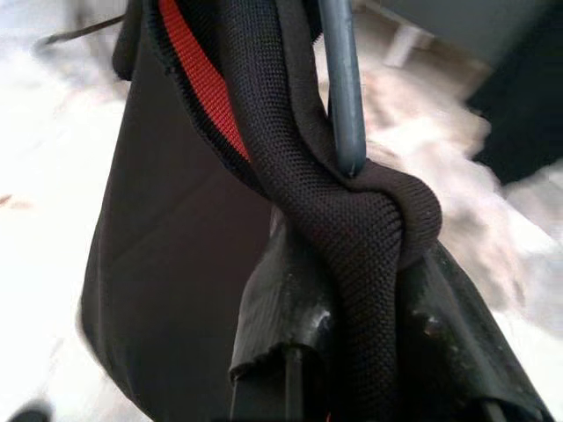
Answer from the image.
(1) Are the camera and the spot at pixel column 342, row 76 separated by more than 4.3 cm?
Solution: yes
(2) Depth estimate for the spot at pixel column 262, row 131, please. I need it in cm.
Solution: about 6.8 cm
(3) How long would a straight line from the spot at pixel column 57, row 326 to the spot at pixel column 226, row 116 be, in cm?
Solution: about 82.1 cm
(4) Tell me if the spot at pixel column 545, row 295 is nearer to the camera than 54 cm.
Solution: no
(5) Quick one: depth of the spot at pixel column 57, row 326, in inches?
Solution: about 28.4 in
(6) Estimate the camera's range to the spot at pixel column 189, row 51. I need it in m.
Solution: about 0.086 m
